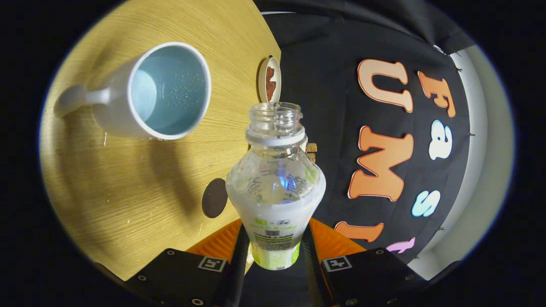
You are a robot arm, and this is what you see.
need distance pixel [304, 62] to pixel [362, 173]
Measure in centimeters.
approx. 66.0 cm
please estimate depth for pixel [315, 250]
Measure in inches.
approx. 3.4 in
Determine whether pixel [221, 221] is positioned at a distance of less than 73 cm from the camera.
yes
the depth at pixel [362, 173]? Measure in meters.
approx. 0.645 m
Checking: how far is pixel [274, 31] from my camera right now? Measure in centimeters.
approx. 66.2 cm
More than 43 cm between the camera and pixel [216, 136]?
no
